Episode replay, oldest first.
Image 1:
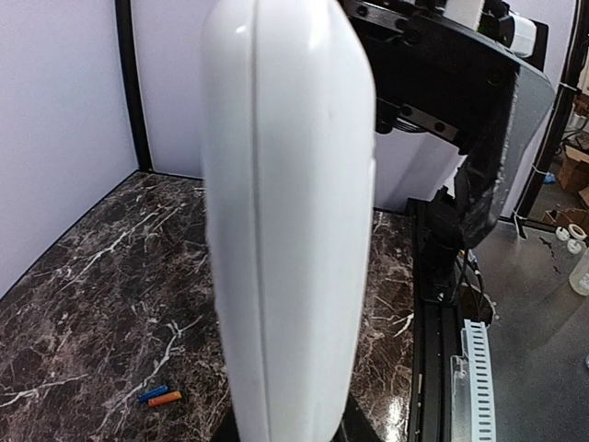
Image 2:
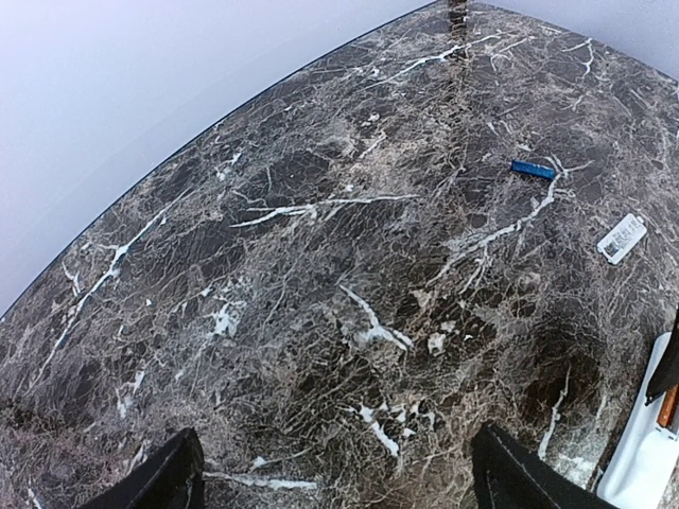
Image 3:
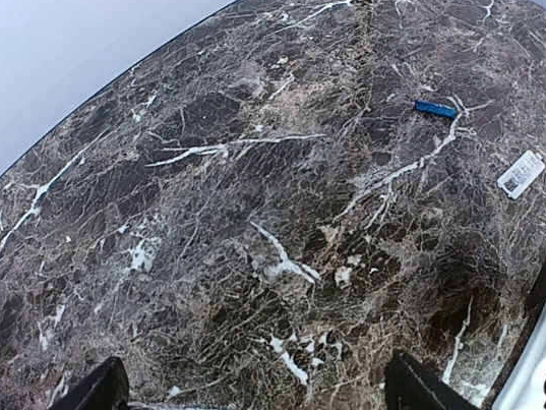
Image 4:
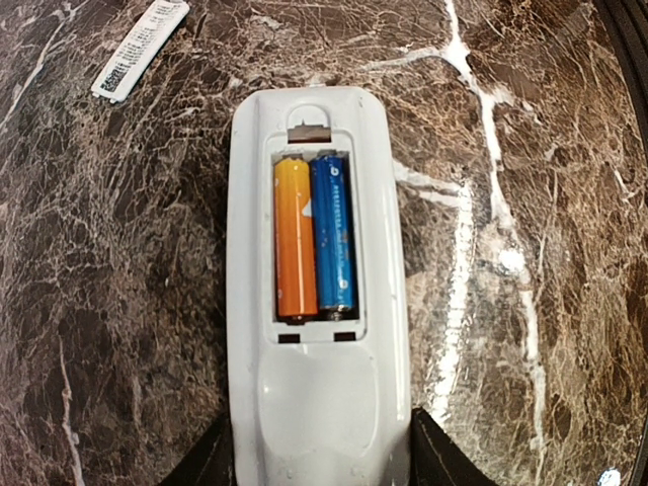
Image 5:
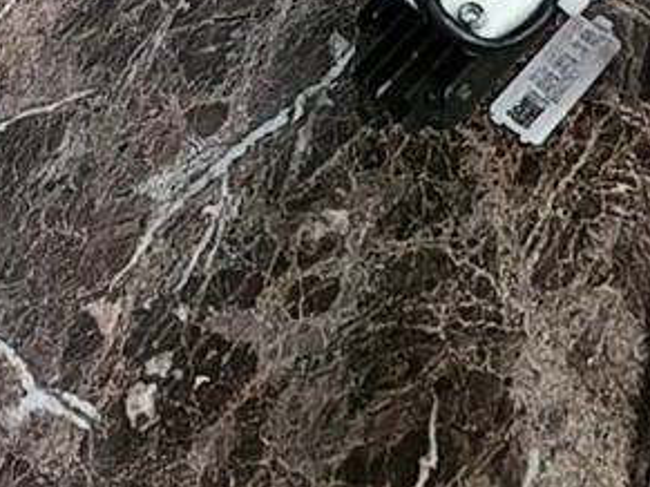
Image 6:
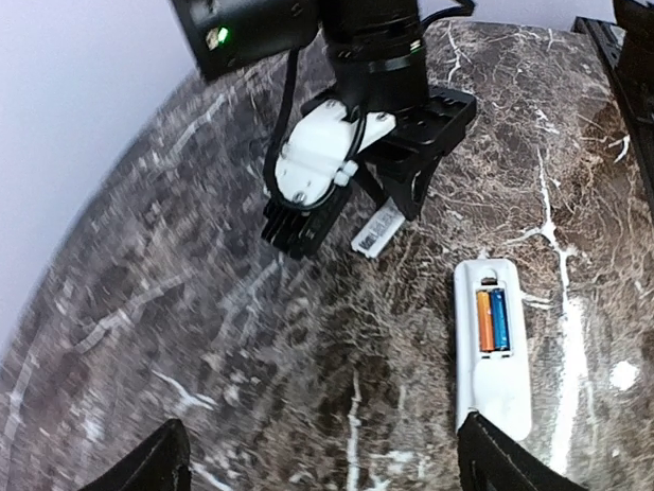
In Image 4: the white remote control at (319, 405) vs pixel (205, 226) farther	pixel (205, 226)
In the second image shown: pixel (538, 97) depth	36.0 cm
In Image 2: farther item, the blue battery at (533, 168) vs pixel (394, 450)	the blue battery at (533, 168)
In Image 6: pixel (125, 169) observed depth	48.0 cm
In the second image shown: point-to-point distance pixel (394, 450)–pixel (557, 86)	45.4 cm
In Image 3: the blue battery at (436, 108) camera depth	30.9 cm
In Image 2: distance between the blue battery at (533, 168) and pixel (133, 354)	39.7 cm
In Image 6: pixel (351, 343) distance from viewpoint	26.3 cm
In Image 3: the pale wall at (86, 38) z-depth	37.0 cm
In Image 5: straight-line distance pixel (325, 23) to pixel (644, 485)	21.3 cm
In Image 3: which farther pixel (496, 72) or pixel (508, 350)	pixel (496, 72)
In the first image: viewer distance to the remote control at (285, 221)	3.5 cm
